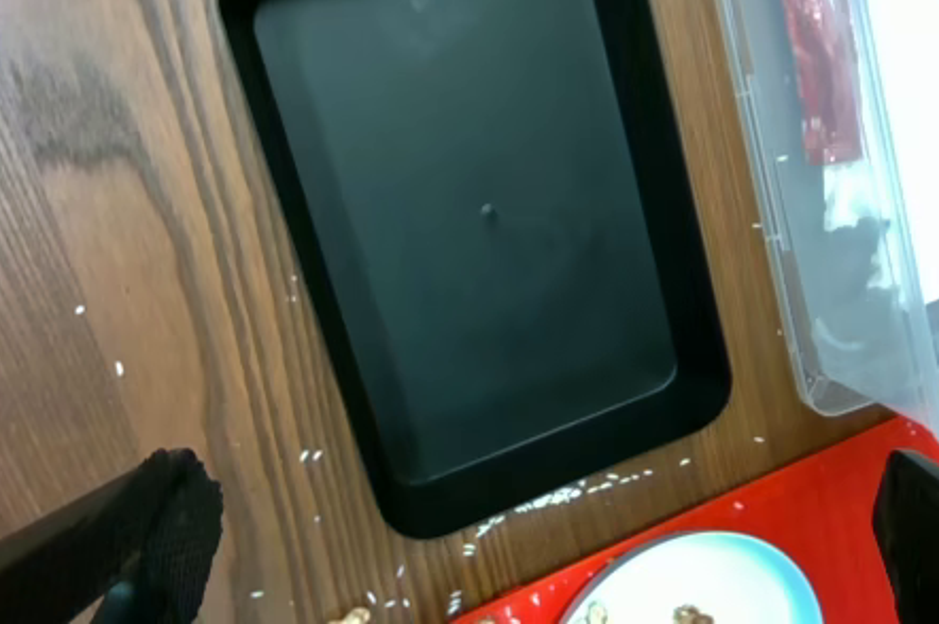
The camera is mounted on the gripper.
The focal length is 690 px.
remaining gripper advance to the red tray at (804, 508) (meters)? Format: JSON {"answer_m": 0.240}
What's the distance between the gripper's fingertips and the black tray at (440, 32) (meters)? Format: JSON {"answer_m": 0.284}
sideways and vertical correction to aim the gripper at the red tray at (804, 508) (meters)? Format: JSON Count right and up as positive. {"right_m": 0.160, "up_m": -0.263}
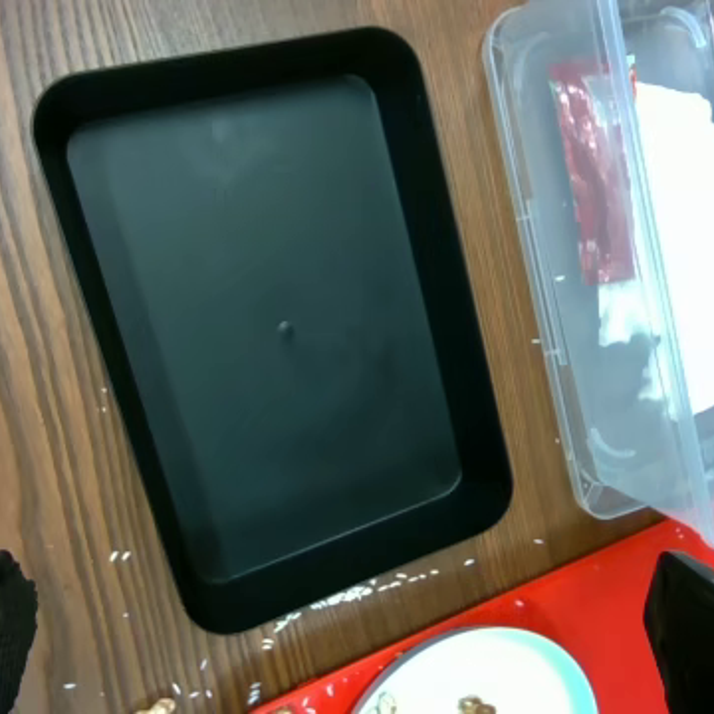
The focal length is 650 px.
remaining gripper advance to the red tray at (580, 605) (meters)? Format: JSON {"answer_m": 0.240}
What's the distance between the gripper's fingertips and the black tray at (240, 161) (meters)? Format: JSON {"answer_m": 0.284}
sideways and vertical correction to aim the gripper at the red tray at (580, 605) (meters)? Format: JSON Count right and up as positive. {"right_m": 0.160, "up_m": -0.263}
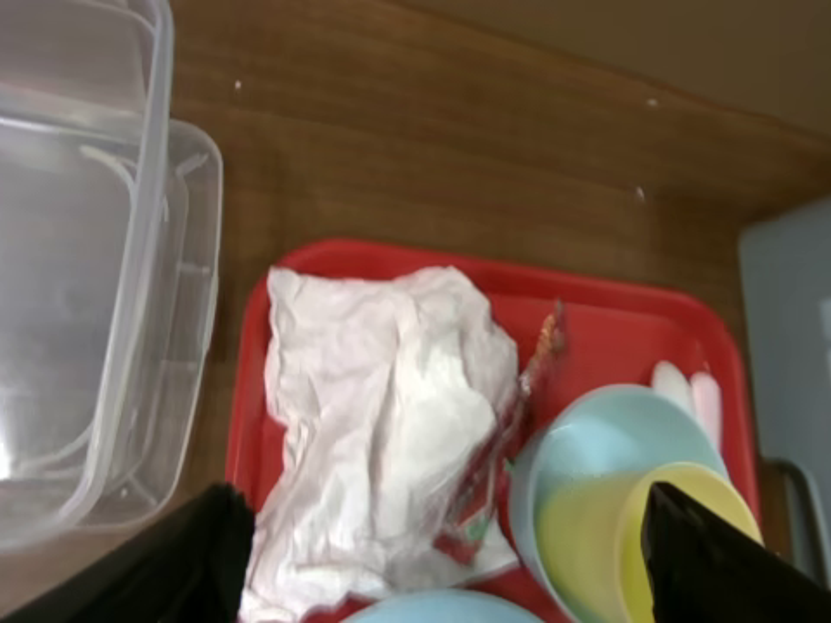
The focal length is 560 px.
remaining gripper advance to the light blue bowl at (622, 431) (meters)? Format: JSON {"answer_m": 0.176}
